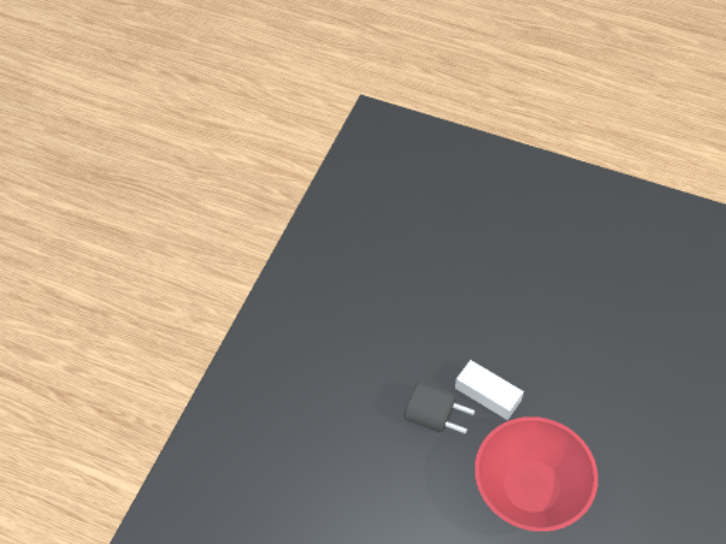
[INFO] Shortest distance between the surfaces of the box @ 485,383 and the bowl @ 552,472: 1.9 centimeters
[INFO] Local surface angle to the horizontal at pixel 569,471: 44 deg
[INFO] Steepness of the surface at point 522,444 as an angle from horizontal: 45 deg
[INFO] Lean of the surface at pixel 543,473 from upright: 89 deg
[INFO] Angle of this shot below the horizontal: 56 deg
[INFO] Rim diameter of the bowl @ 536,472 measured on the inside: 9.3 centimeters
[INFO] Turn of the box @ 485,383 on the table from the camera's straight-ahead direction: 54 deg
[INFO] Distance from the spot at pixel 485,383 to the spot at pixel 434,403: 5.0 centimeters
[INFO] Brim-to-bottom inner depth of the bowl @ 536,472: 2.7 centimeters
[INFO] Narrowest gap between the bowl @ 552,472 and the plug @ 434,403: 2.7 centimeters
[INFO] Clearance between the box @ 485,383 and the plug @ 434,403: 1.2 centimeters
